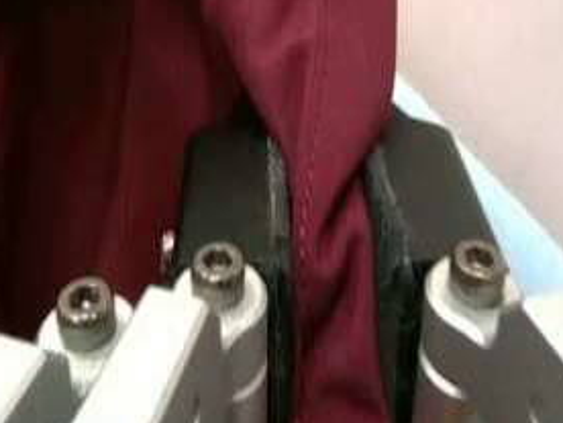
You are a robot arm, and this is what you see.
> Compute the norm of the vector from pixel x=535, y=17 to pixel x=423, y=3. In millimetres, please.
around 111 mm
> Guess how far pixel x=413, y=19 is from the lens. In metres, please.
around 0.67 m
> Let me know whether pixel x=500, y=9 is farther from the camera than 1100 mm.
no
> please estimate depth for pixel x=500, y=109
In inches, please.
around 25 in
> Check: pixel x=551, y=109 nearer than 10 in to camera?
no
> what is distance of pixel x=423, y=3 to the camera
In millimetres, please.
around 659 mm
